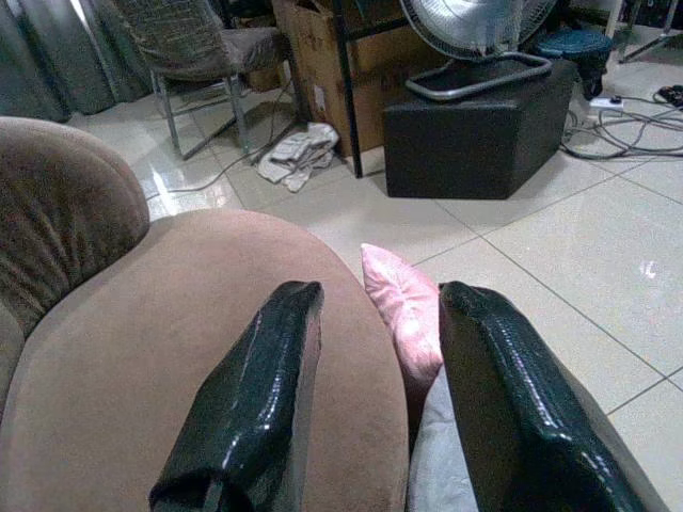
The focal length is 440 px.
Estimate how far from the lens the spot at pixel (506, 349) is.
The spot at pixel (506, 349) sits about 2.7 in away.
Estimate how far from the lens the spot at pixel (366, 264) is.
The spot at pixel (366, 264) sits about 26.7 in away.
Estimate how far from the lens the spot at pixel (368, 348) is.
The spot at pixel (368, 348) sits about 20.9 in away.
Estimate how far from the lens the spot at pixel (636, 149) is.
The spot at pixel (636, 149) sits about 54.9 in away.
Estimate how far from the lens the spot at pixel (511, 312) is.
The spot at pixel (511, 312) sits about 3.0 in away.
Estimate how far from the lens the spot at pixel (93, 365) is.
The spot at pixel (93, 365) sits about 21.0 in away.
